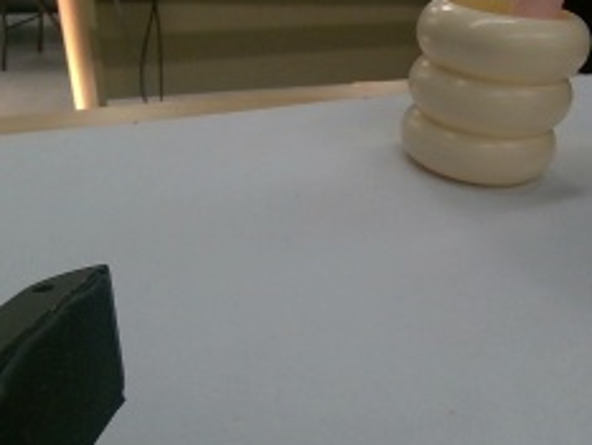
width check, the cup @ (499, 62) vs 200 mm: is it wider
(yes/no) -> No.
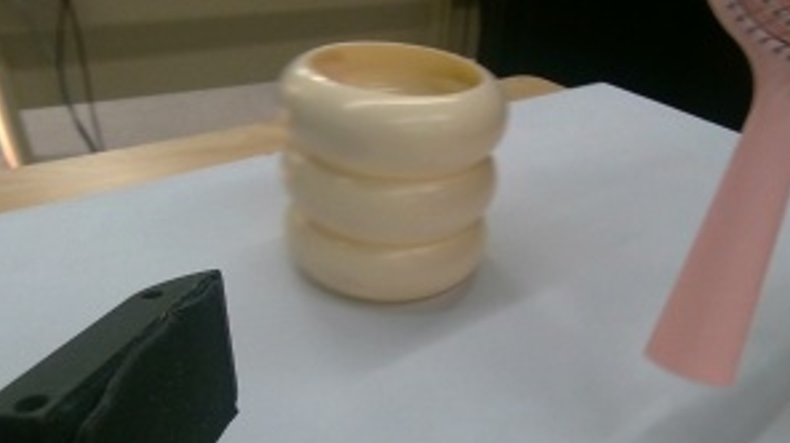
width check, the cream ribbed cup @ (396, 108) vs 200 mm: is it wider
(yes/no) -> No.
